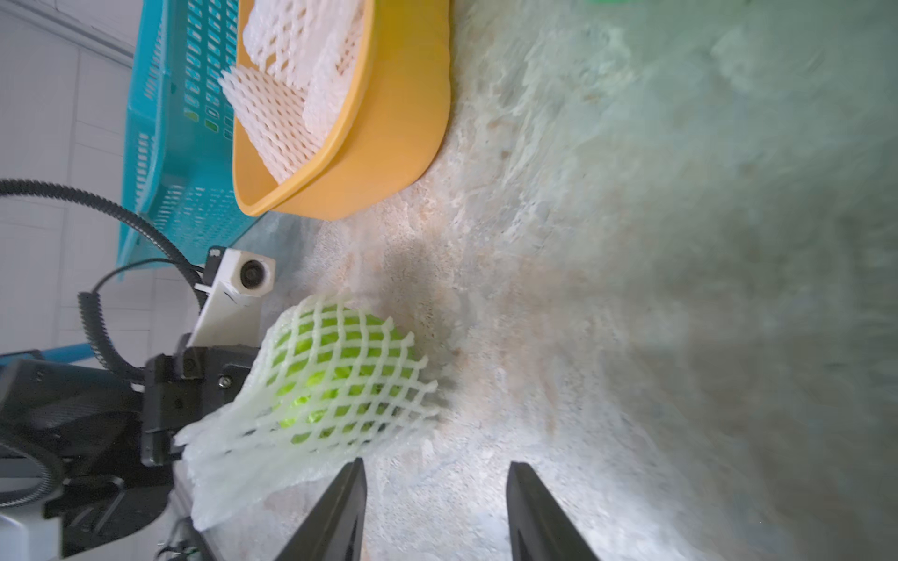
Operator: How far away from the fingertips is the blue basket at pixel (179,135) (m)?
Robot: 0.269 m
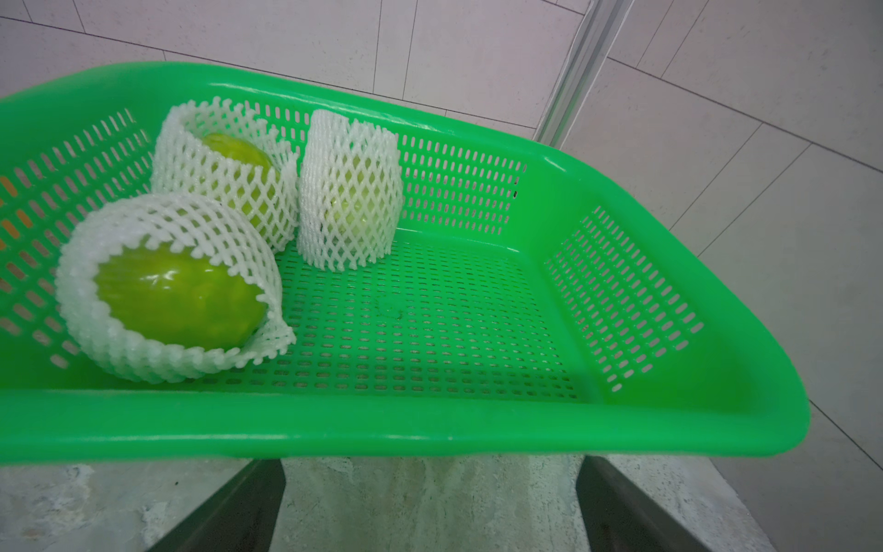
Operator: How far away from the fingertips is the green basket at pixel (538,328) (m)?
Robot: 0.182 m
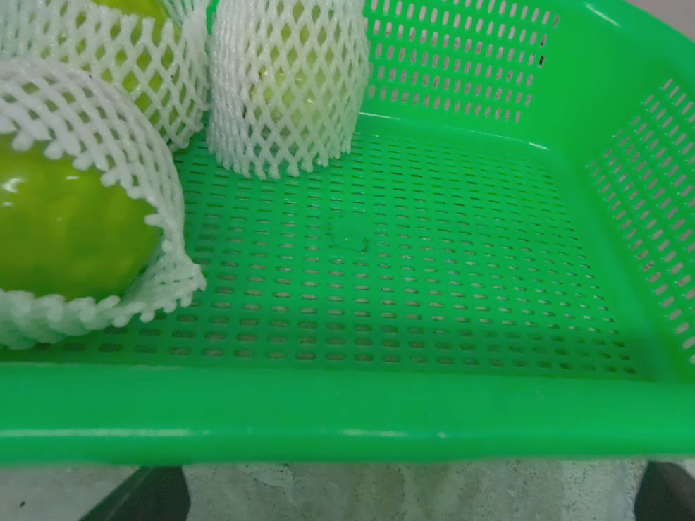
Operator: How far away from the fingertips is the green basket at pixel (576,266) (m)?
Robot: 0.183 m
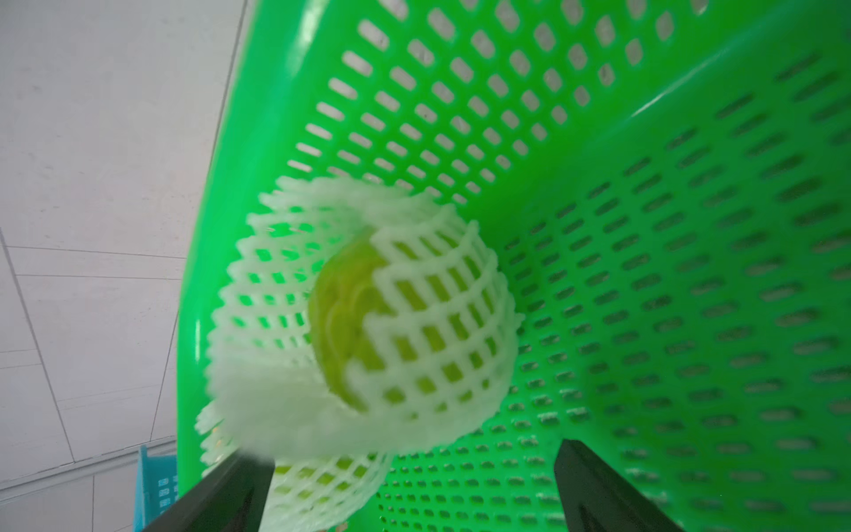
Operator: How far away from the fingertips is the blue basket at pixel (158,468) (m)?
Robot: 0.420 m
